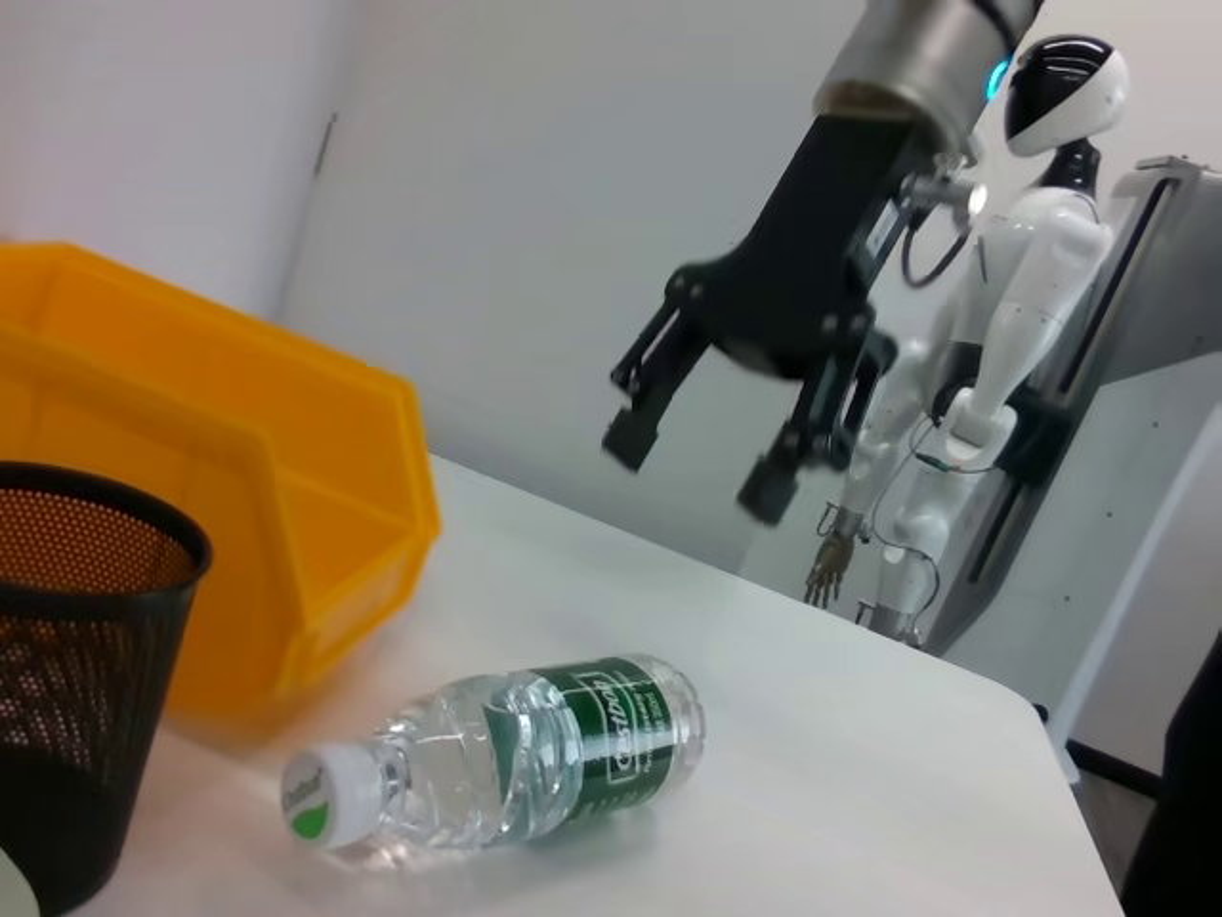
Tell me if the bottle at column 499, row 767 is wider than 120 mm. No.
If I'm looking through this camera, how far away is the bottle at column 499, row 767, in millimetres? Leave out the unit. 395
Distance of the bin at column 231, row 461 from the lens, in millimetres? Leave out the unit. 398
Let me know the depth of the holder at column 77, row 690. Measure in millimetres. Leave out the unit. 304
